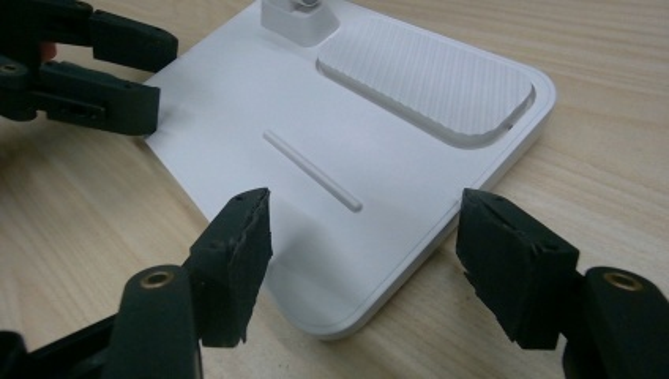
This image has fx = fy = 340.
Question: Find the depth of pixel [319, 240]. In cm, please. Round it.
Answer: Approximately 10 centimetres.

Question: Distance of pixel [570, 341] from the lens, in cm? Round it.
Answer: Approximately 6 centimetres.

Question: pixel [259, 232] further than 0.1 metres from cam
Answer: No.

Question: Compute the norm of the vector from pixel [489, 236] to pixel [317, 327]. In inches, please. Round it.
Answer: Approximately 2 inches.

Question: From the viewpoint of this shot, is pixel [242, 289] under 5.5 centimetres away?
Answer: No.

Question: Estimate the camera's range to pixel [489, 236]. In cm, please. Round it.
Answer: Approximately 7 centimetres.

